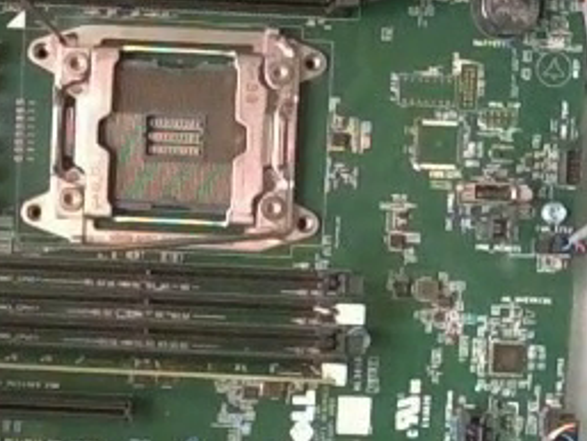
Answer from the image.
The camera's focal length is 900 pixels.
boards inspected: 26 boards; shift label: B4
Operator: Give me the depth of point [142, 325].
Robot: 31.0 cm
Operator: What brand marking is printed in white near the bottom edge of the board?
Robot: The white marking reads DELL.
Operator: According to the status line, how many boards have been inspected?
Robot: 26 boards have been inspected.
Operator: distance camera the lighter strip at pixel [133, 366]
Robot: 31.0 cm
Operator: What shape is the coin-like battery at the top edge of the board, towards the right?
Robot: The battery is round.
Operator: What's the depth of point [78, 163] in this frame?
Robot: 30.6 cm
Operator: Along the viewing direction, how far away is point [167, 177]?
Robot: 31.2 cm
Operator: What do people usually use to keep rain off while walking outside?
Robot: An umbrella
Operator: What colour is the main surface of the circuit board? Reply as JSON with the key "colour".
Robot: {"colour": "green"}
